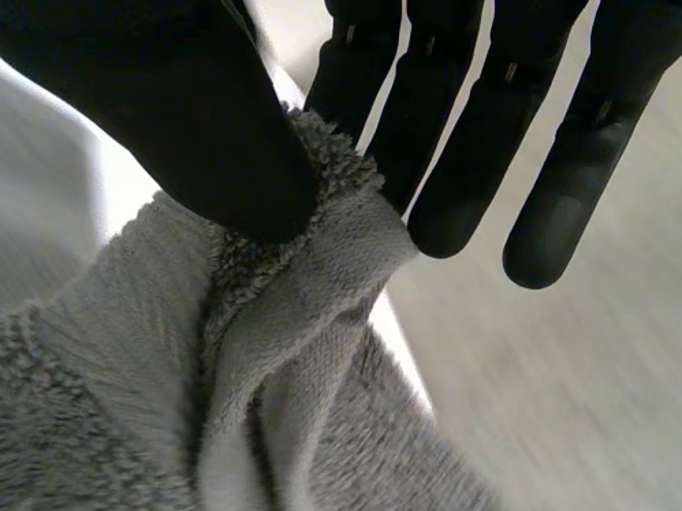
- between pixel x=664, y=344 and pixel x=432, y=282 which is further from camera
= pixel x=432, y=282
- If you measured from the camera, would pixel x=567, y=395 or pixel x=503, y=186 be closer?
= pixel x=567, y=395
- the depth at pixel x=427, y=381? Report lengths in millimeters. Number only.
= 679
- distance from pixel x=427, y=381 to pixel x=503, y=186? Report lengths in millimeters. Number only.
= 274
